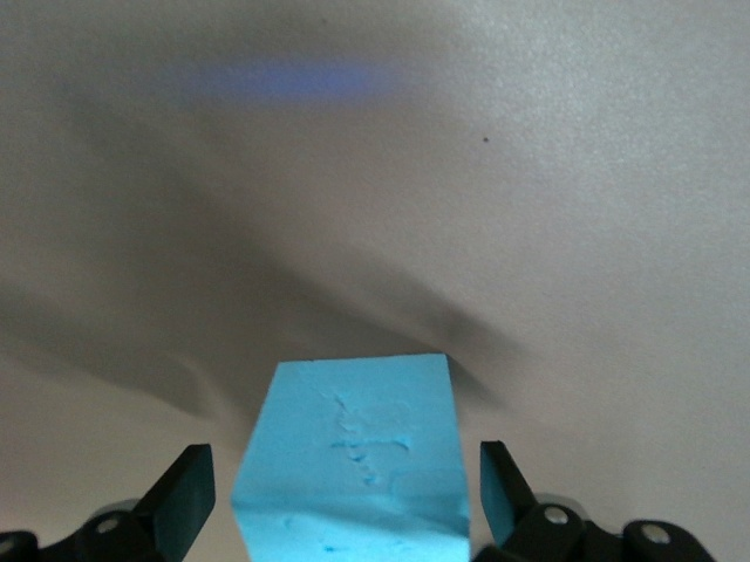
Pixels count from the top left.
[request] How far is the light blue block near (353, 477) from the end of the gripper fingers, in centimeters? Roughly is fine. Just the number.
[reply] 5
